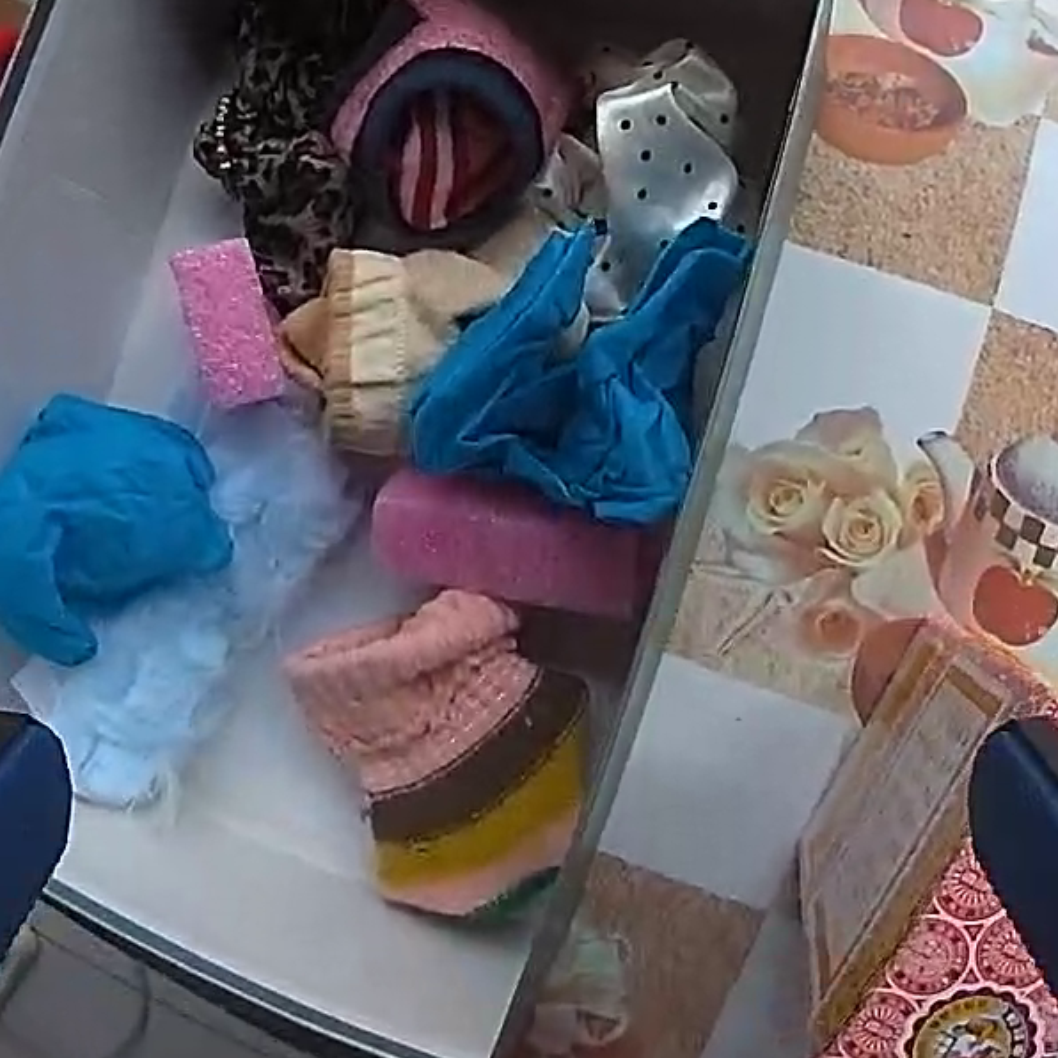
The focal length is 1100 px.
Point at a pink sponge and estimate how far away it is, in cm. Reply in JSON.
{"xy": [222, 295], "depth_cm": 29.3}
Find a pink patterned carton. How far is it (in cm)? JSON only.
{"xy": [943, 1032], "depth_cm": 14.5}
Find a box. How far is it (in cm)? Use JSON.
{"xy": [242, 881], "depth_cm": 28.5}
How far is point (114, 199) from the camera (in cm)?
32.7
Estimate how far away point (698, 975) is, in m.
0.293
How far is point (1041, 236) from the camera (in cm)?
29.3
